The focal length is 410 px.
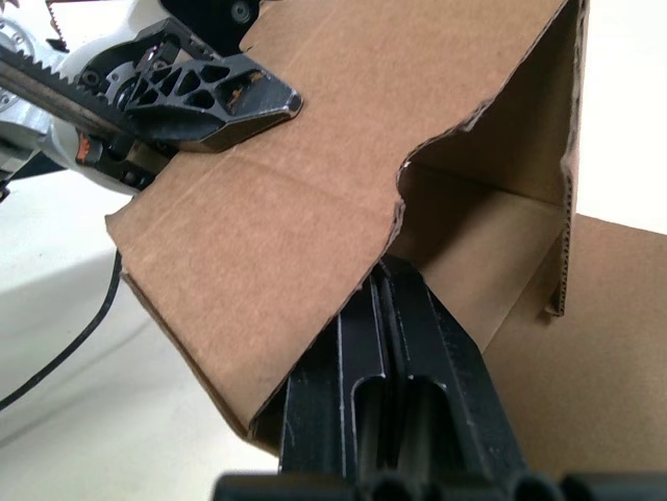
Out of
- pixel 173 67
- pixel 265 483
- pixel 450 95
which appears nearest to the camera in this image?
pixel 265 483

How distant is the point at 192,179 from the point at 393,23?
63mm

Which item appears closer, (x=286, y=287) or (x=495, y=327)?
(x=286, y=287)

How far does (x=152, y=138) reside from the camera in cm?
12.6

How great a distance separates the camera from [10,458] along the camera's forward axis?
0.22m

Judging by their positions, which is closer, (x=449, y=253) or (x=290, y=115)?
(x=290, y=115)

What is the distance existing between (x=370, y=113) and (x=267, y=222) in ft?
0.10

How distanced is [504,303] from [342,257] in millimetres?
92

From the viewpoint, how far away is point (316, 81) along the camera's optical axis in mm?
101

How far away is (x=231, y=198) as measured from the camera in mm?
94

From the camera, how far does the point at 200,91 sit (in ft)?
0.35

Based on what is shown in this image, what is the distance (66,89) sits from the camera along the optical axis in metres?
0.12

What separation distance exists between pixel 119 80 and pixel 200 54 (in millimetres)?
31

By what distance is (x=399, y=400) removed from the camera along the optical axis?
0.06 meters

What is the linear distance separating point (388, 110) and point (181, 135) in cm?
6.2

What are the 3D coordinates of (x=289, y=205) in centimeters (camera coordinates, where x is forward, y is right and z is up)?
(8.2, -0.9, 0.8)

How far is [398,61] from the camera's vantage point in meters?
0.09

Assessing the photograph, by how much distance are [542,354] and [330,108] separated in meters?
0.10

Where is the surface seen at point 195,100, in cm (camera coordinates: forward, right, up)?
(11.0, -3.8, 3.9)

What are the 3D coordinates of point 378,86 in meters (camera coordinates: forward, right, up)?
(0.087, 0.009, 0.034)

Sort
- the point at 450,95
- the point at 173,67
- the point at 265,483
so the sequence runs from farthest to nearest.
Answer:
the point at 173,67 → the point at 450,95 → the point at 265,483

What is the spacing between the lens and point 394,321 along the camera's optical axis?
0.06 metres

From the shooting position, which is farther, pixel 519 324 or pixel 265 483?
pixel 519 324
